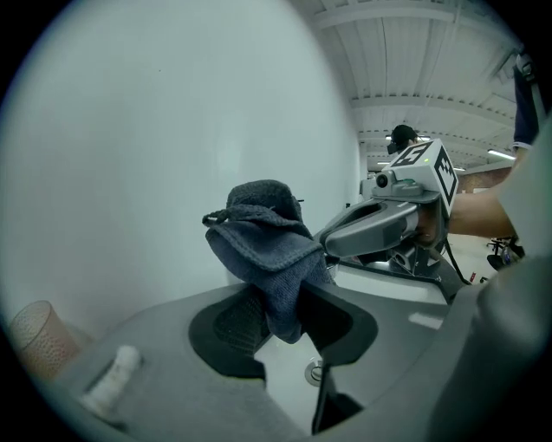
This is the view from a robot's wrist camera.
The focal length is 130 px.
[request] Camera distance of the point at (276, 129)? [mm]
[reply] 301 mm
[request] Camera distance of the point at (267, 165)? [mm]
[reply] 294 mm
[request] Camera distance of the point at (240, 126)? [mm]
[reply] 217 mm
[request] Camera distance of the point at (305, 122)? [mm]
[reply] 419 mm
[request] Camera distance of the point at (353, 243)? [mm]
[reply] 106 mm
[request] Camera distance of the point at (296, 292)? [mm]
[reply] 78 mm
